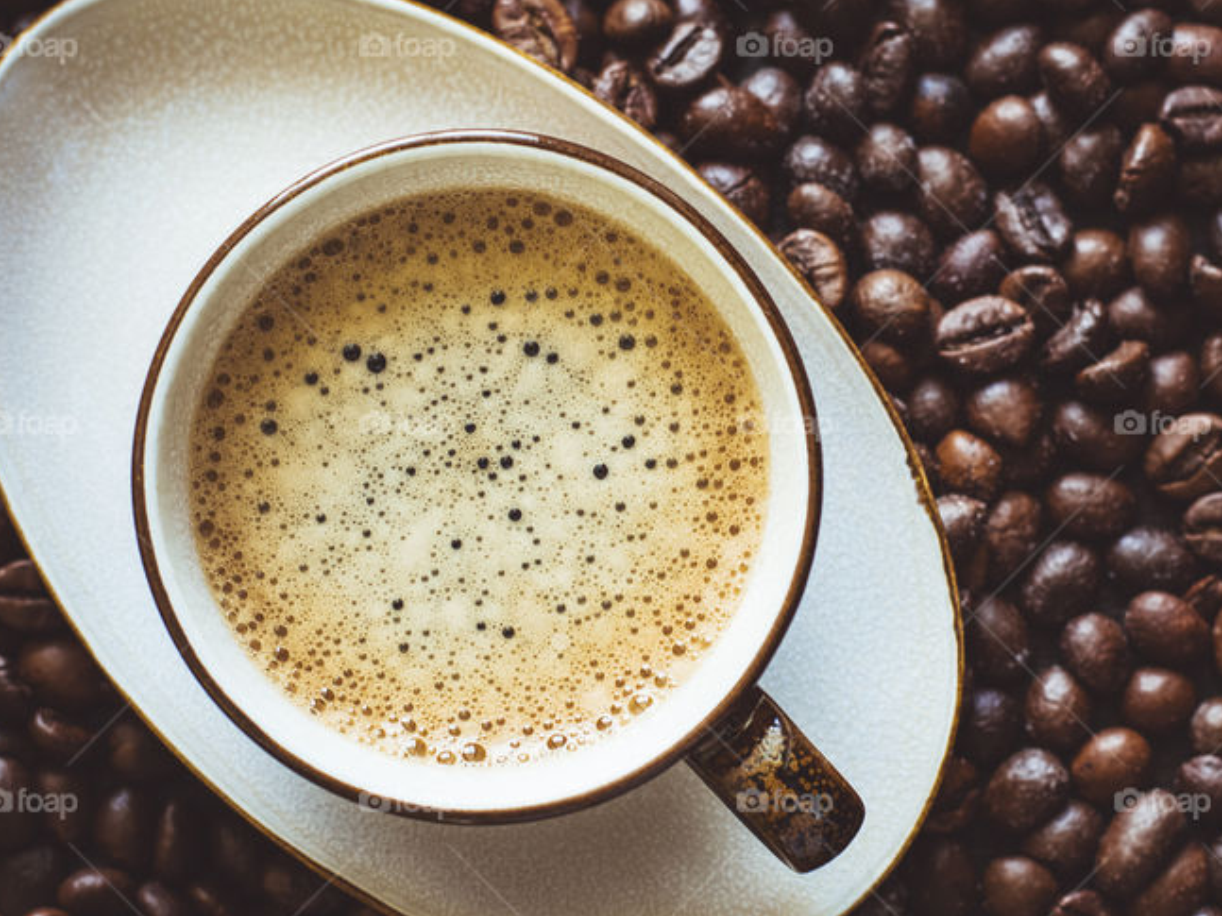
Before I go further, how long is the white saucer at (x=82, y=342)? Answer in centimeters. My estimate is 14.2 centimeters.
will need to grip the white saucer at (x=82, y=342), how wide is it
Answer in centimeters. I'd put it at 9.1 centimeters.
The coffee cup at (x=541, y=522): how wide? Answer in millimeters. Around 77 millimeters across.
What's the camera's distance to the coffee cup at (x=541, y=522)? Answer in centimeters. 22.0 centimeters or so.
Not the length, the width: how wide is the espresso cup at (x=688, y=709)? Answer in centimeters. Close to 7.4 centimeters.
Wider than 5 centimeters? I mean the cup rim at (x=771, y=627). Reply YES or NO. YES
